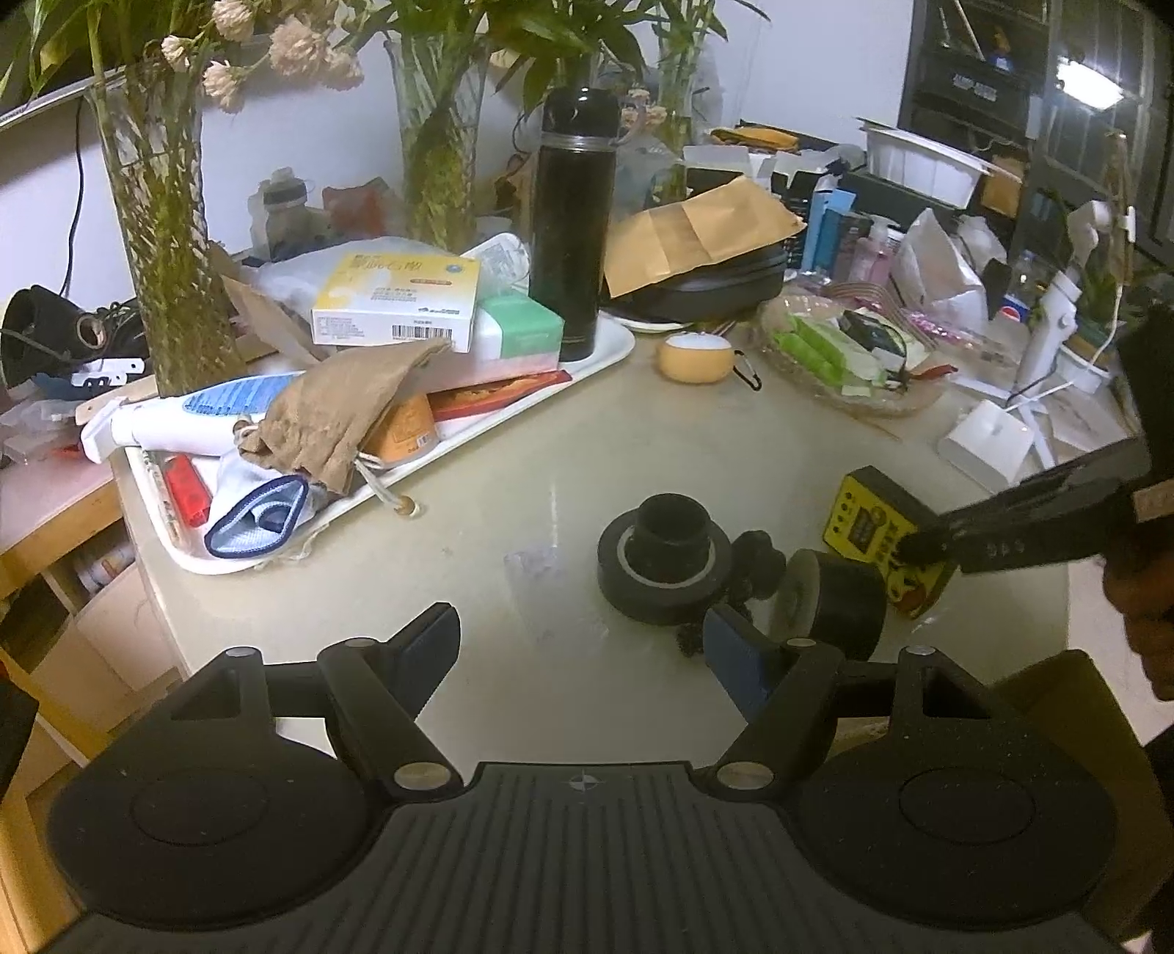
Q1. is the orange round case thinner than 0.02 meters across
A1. No.

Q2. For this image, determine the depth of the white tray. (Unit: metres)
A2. 0.491

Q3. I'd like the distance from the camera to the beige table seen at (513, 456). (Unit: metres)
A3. 0.378

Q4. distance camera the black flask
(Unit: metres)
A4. 0.404

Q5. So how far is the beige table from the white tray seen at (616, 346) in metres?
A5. 0.176

